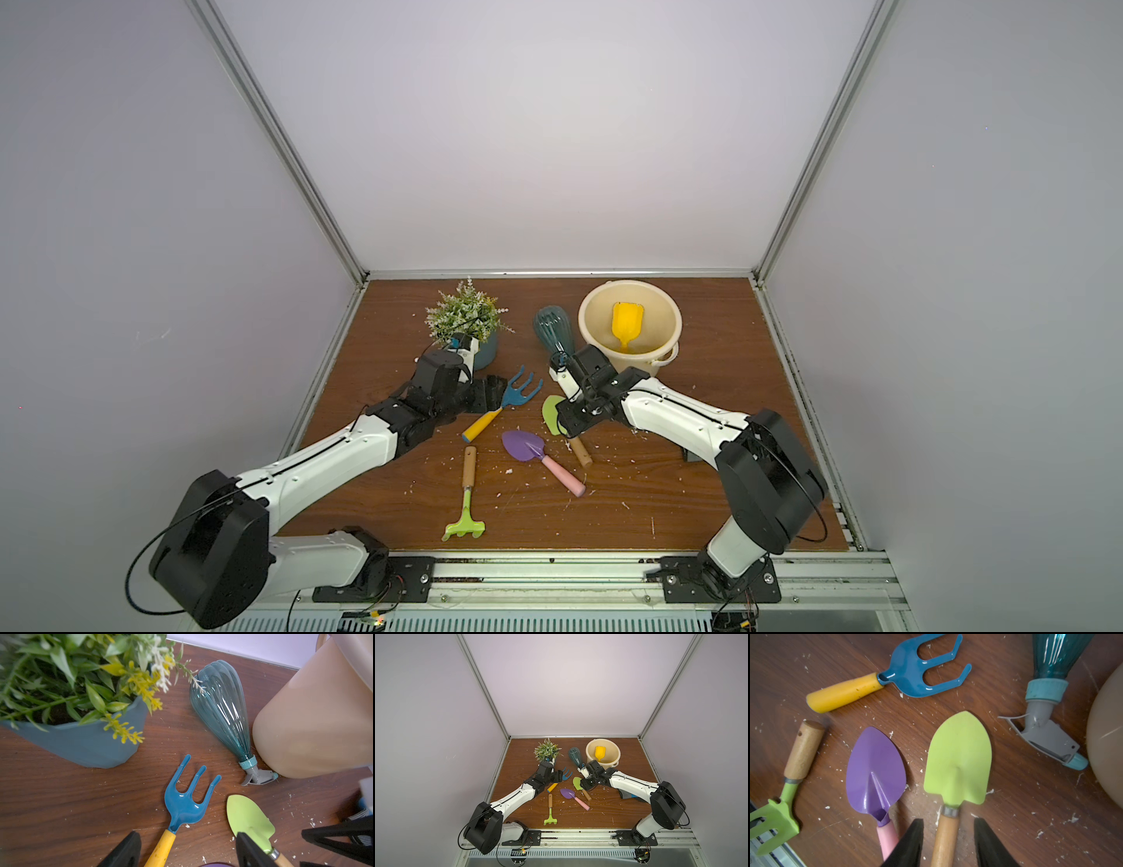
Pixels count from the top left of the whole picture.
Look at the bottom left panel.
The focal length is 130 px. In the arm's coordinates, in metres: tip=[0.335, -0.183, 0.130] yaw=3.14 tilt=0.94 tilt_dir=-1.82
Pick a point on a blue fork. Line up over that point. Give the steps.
Blue fork: at (184, 805)
Where the gripper would land: (162, 828)
Offset right in the image ≈ 0.031 m
Offset up in the image ≈ 0.030 m
Image right, in the arm's axes = (cos(yaw), sin(yaw)) = (cos(3.14), sin(3.14)) = (-1.000, 0.002)
Image up, in the arm's axes = (-sin(yaw), cos(yaw)) = (-0.002, -1.000)
Move = offset right × image right + offset up × image up = 0.031 × (-1.000, 0.002) + 0.030 × (-0.002, -1.000) = (-0.031, -0.030) m
Target = tip + move = (0.335, -0.183) + (-0.031, -0.030) = (0.304, -0.213) m
Length of the move = √((-0.031)² + (-0.030)²) = 0.043 m
Lined up already (within 0.02 m)? 0.043 ≥ 0.02, so no
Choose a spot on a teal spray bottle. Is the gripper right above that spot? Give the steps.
Teal spray bottle: at (224, 714)
Where the gripper would land: (162, 828)
Offset right in the image ≈ 0.086 m
Offset up in the image ≈ 0.168 m
Image right, in the arm's axes = (cos(yaw), sin(yaw)) = (cos(3.14), sin(3.14)) = (-1.000, 0.002)
Image up, in the arm's axes = (-sin(yaw), cos(yaw)) = (-0.002, -1.000)
Move = offset right × image right + offset up × image up = 0.086 × (-1.000, 0.002) + 0.168 × (-0.002, -1.000) = (-0.086, -0.168) m
Target = tip + move = (0.335, -0.183) + (-0.086, -0.168) = (0.249, -0.351) m
Length of the move = √((-0.086)² + (-0.168)²) = 0.189 m
Lined up (within 0.02 m)? 0.189 ≥ 0.02, so no
